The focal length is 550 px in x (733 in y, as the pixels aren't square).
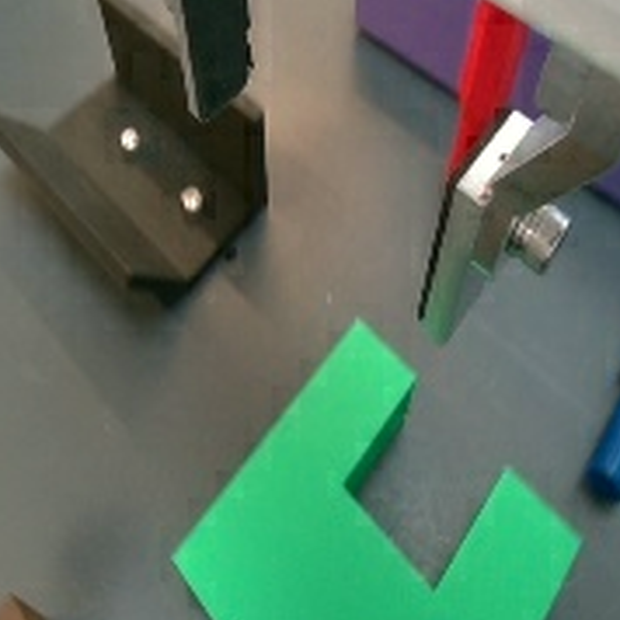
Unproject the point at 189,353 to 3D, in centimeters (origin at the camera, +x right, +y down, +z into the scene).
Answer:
(-5.6, 1.5, 25.1)

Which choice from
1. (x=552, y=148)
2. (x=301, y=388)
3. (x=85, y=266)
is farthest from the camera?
(x=85, y=266)

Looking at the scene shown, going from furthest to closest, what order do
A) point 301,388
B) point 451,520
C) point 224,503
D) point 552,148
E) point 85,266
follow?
point 85,266 > point 301,388 > point 451,520 > point 224,503 > point 552,148

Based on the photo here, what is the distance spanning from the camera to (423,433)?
237mm

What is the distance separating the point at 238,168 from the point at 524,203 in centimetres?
19.0

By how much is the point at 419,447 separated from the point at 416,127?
149 mm

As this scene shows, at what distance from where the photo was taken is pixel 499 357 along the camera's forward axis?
9.98 inches

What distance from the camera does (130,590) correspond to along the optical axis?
20.8cm

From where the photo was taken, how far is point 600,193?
296mm

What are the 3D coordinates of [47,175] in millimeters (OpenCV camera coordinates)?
(-124, -48, 251)

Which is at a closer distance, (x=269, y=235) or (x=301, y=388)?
(x=301, y=388)

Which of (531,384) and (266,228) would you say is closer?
(531,384)

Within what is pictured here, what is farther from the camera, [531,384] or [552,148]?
[531,384]

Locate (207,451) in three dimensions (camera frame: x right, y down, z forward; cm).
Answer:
(-4.4, 4.5, 23.2)

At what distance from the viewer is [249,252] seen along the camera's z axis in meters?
0.276

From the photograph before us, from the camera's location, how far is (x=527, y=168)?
0.101m

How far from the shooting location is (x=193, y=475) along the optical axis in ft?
0.745

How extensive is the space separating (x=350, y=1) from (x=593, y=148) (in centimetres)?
30.7

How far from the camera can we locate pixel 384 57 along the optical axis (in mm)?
342

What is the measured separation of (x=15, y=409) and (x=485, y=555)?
20.0 centimetres

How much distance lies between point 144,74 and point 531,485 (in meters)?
0.248

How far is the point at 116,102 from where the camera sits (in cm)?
31.2
